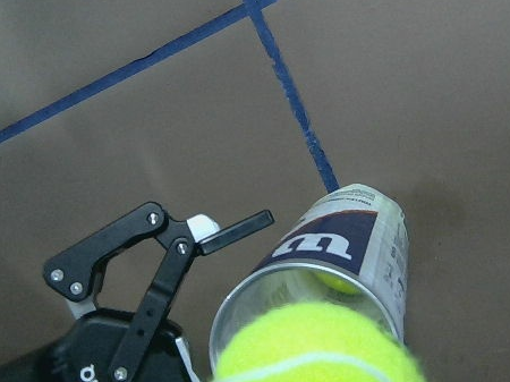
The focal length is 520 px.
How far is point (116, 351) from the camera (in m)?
0.226
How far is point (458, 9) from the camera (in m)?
0.367
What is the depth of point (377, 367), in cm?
12.8
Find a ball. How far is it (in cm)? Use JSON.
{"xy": [309, 359], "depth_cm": 12.9}
